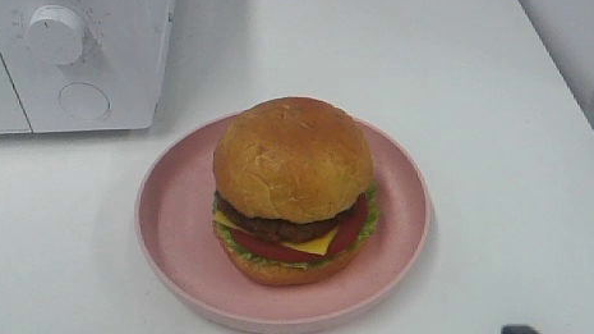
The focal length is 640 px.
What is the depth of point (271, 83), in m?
0.587
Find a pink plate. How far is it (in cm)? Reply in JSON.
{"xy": [178, 241], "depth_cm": 44.3}
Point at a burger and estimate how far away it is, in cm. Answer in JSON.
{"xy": [294, 200], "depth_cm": 37.7}
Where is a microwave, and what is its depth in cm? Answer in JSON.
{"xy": [50, 14], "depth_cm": 42.2}
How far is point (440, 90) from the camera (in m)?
0.590
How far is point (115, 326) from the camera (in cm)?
40.8
